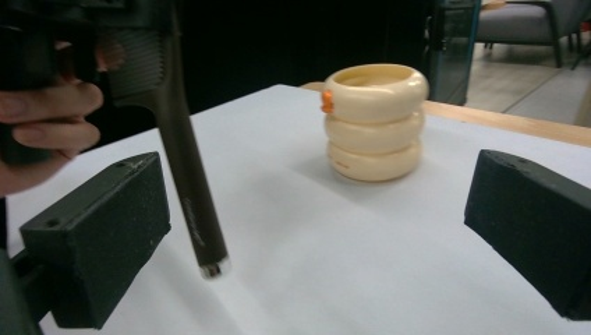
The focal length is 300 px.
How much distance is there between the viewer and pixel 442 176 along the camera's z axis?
309 mm

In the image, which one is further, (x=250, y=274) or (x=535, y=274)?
(x=250, y=274)

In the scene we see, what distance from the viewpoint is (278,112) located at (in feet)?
1.721

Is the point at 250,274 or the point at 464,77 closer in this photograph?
the point at 250,274

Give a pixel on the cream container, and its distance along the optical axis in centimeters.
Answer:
(375, 122), 27.6 centimeters

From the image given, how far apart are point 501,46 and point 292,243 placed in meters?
4.289

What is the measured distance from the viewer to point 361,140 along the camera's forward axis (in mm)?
286

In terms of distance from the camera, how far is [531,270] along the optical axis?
2.81 inches

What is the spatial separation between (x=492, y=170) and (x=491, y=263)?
0.172m

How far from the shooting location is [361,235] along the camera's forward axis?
0.253 metres

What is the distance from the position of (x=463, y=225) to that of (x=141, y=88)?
0.252 meters

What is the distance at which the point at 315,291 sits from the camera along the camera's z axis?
21.3 cm

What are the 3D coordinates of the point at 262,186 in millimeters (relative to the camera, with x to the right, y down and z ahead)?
(-36, 21, 336)

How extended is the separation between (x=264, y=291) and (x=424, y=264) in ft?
0.387

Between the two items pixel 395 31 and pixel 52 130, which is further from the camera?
pixel 395 31

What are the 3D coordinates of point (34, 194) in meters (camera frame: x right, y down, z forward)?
(-0.325, 0.034, 0.375)

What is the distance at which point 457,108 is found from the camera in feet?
1.608

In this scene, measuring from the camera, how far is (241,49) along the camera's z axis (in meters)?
0.933
